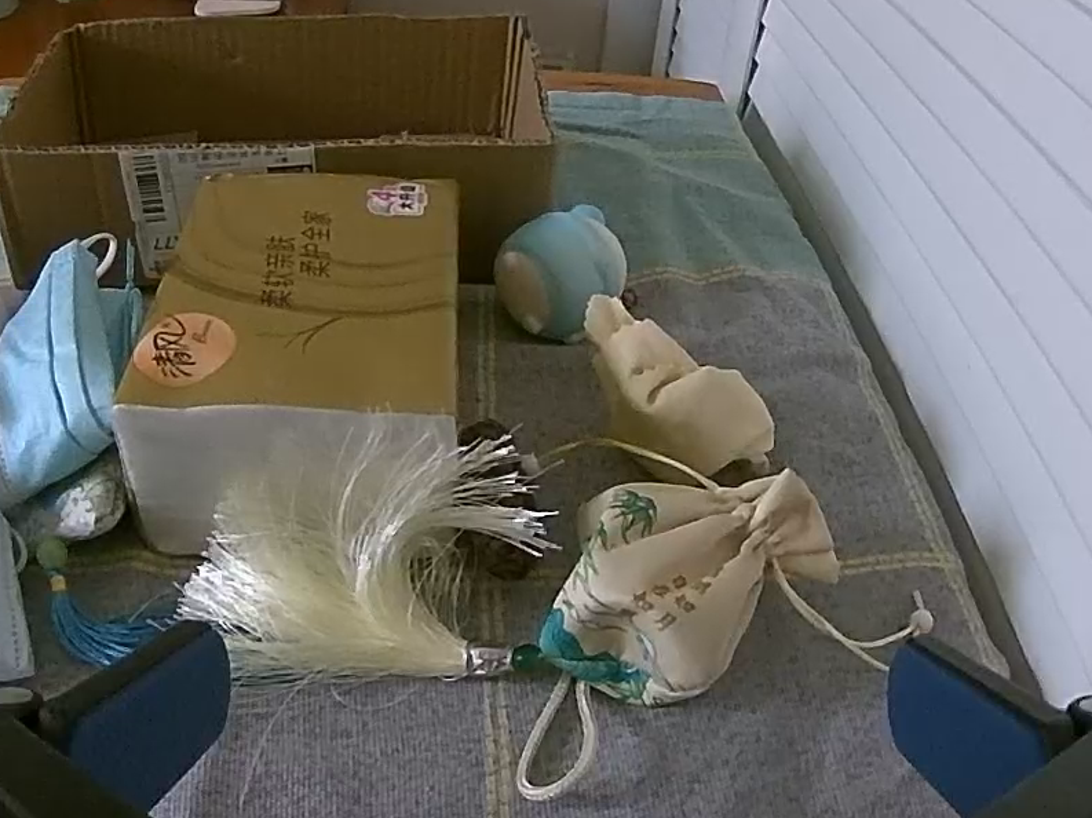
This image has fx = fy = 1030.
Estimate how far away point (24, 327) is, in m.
0.298
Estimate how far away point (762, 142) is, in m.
0.603
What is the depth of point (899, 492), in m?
0.344
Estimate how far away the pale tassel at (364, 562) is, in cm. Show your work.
Real size: about 6.7 cm
Endpoints: (364, 427), (364, 676)
Size in pixels = 676 - 427 = 249 px
Depth = focal length * real size / size in pixels = 1030 * 6.7 / 249 = 27.7 cm
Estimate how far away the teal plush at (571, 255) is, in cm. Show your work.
Real size: about 5.0 cm
Endpoints: (517, 321), (604, 217)
Size in pixels = sqrt((604 - 517)^2 + (321 - 217)^2) = 136 px
Depth = focal length * real size / size in pixels = 1030 * 5.0 / 136 = 37.9 cm
